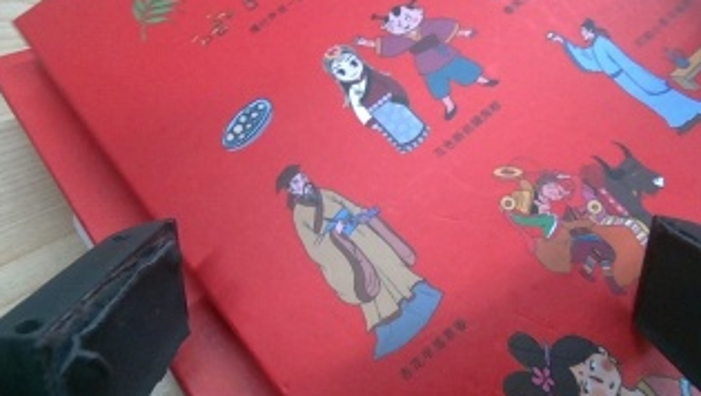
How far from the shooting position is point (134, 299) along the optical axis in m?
0.074

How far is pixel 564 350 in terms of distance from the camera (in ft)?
0.291

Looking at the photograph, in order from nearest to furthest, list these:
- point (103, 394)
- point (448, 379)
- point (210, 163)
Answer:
point (103, 394) < point (448, 379) < point (210, 163)

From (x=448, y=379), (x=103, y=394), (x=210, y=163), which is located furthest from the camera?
(x=210, y=163)

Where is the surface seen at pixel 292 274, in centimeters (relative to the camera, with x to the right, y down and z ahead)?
(-1.2, 1.6, 9.7)

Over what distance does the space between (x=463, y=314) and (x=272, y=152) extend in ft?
0.175

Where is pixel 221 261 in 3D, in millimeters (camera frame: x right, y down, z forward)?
(-27, 13, 100)

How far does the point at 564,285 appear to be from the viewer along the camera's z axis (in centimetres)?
9.3

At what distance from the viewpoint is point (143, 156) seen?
0.367 ft

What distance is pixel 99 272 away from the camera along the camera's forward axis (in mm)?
70

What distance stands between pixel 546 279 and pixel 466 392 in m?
0.027

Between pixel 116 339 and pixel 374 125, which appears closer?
pixel 116 339

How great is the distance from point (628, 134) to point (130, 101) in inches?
4.55

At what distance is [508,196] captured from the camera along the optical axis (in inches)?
3.91

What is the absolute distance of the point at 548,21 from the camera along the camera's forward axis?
11.6cm

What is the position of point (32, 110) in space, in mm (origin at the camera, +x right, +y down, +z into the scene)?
(-82, -23, 125)

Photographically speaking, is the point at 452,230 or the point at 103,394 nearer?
the point at 103,394

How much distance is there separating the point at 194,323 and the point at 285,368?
0.022 meters

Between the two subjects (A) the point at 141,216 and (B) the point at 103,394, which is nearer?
(B) the point at 103,394

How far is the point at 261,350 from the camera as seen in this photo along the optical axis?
0.092 meters

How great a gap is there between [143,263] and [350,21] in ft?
0.258

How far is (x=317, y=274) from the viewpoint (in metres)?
0.097

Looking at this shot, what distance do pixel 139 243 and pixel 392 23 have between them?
0.080 m
